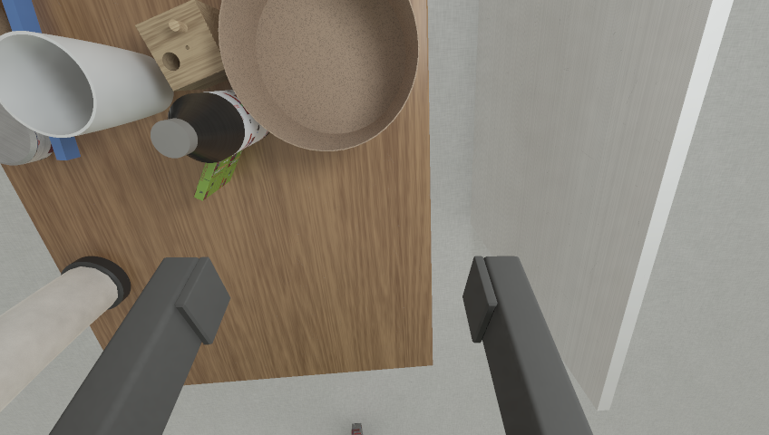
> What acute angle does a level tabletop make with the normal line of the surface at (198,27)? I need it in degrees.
90 deg
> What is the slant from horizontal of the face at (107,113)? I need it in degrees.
89 deg
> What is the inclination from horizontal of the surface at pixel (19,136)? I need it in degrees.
0 deg
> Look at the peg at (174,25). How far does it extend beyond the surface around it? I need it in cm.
1.5 cm
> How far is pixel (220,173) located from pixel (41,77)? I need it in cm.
17.8 cm
